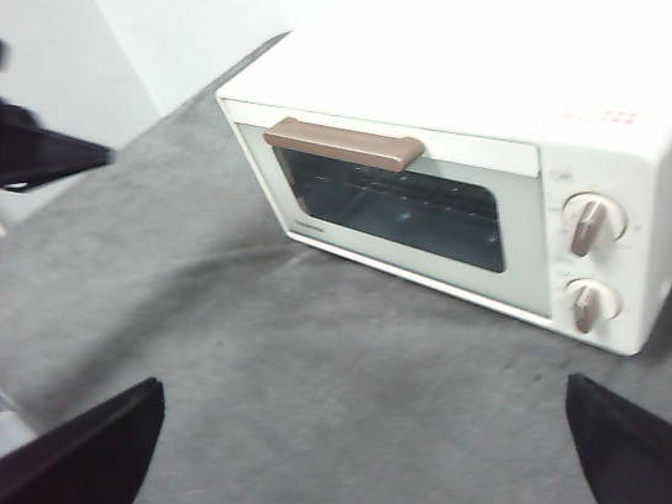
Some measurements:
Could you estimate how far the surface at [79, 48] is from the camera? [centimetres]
About 145 cm.
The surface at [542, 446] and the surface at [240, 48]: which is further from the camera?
The surface at [240, 48].
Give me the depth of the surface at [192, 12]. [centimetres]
About 121 cm.
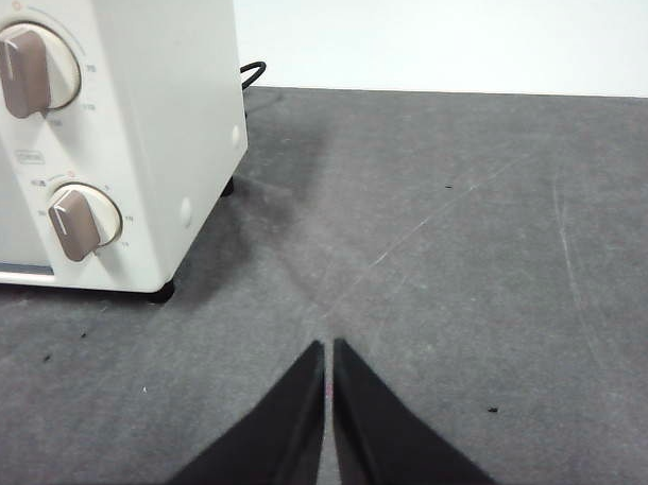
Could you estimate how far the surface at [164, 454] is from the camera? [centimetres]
About 22 cm.
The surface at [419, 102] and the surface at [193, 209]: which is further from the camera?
The surface at [419, 102].
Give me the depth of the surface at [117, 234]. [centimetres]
About 25 cm.
